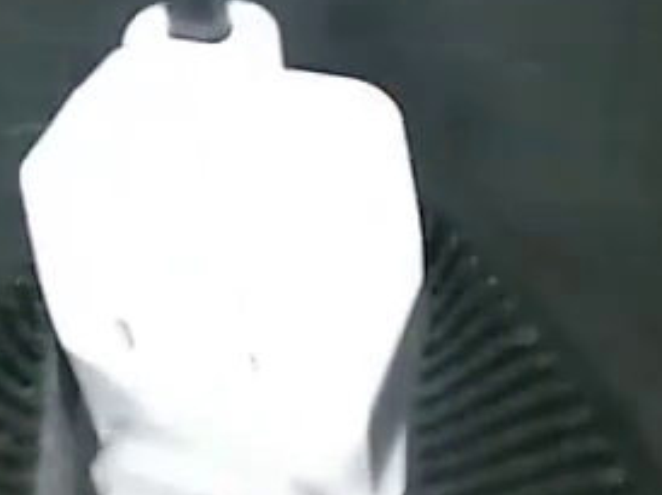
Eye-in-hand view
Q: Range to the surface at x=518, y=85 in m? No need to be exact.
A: about 0.13 m
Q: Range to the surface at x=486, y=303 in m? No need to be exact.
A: about 0.11 m
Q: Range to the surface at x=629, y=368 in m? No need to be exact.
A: about 0.15 m
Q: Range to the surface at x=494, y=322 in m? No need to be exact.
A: about 0.11 m
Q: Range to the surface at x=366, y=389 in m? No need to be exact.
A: about 0.11 m
